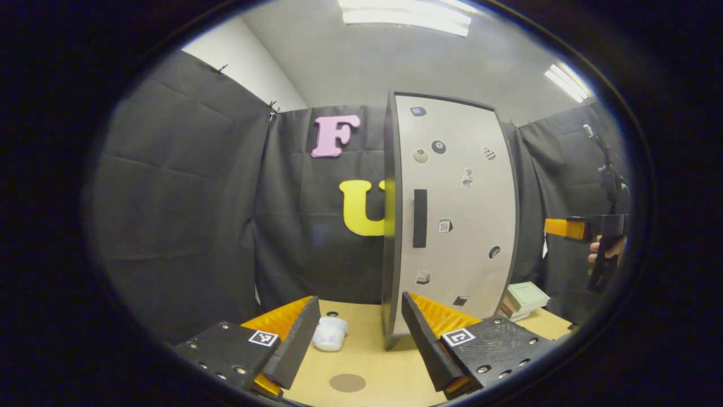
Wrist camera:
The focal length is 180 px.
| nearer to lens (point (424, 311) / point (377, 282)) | point (424, 311) |
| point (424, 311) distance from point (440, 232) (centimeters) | 32.0 |
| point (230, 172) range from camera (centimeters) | 73.6 |
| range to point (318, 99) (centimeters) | 201.4 |
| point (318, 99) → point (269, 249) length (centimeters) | 222.9 |
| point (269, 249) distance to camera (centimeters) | 85.3 |
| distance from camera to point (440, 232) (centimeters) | 39.6 |
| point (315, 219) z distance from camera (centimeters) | 87.4 |
